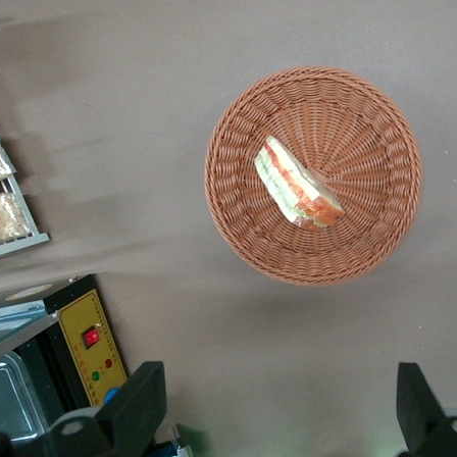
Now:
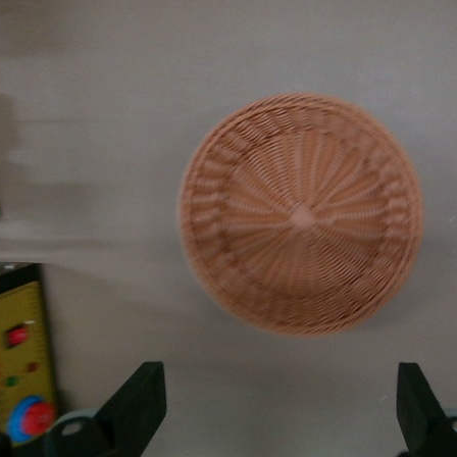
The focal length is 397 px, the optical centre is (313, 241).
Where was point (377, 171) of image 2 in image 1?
[372, 123]
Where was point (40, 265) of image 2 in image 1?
[94, 275]
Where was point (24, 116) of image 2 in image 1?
[54, 147]
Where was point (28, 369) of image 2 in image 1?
[105, 365]
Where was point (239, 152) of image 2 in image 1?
[247, 134]
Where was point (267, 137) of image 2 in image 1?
[268, 115]
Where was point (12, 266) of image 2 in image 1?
[72, 279]
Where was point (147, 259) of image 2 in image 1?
[185, 249]
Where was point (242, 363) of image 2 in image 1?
[288, 324]
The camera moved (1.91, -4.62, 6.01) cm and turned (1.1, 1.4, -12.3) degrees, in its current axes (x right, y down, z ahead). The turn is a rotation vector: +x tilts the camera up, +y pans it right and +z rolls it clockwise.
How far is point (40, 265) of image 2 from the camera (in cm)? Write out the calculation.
Same point in image 1: (94, 275)
Lens distortion: small
Without the rotation = (94, 275) rotated by (-1.1, -1.4, 12.3) degrees = (78, 234)
Disparity in x = 78 − 40 = 38 px
Pixels from centre = 78 − 313 = -235 px
Depth = (focal length × move right − pixels from centre × move ahead) / disparity = (397 × 1.91 − (-235) × 6.01) / 38 = (758.27 − (-1412.35)) / 38 = 2170.62 / 38 = 57.1 cm
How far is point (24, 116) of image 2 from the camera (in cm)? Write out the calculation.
Same point in image 1: (54, 147)
Lens distortion: small
Without the rotation = (54, 147) rotated by (-1.1, -1.4, 12.3) degrees = (67, 99)
Disparity in x = 67 − 24 = 43 px
Pixels from centre = 67 − 313 = -246 px
Depth = (focal length × move right − pixels from centre × move ahead) / disparity = (397 × 1.91 − (-246) × 6.01) / 43 = (758.27 − (-1478.46)) / 43 = 2236.73 / 43 = 52.0 cm
